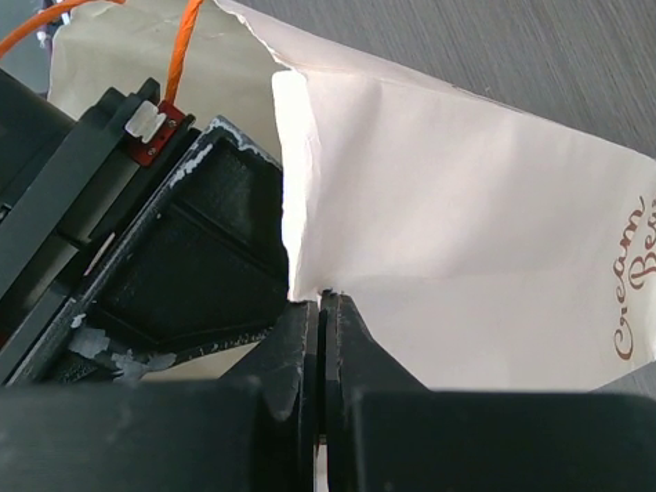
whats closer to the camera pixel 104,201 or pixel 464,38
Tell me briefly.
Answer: Pixel 104,201.
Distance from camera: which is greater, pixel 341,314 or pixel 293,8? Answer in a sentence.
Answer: That would be pixel 293,8.
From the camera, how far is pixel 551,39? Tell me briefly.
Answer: Estimated at 15.9 in.
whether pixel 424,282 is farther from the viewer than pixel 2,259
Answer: Yes.
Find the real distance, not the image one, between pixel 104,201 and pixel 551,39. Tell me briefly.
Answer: Approximately 14.9 in.
